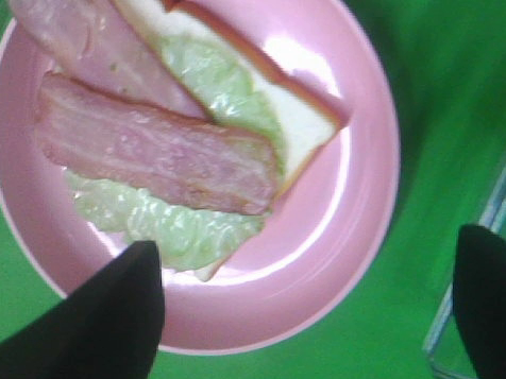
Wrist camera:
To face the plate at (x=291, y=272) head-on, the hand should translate 0 millimetres left and 94 millimetres down.
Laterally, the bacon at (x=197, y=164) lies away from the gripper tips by 45 millimetres left.
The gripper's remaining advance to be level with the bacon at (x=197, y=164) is 128 millimetres.
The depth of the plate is 277 millimetres.
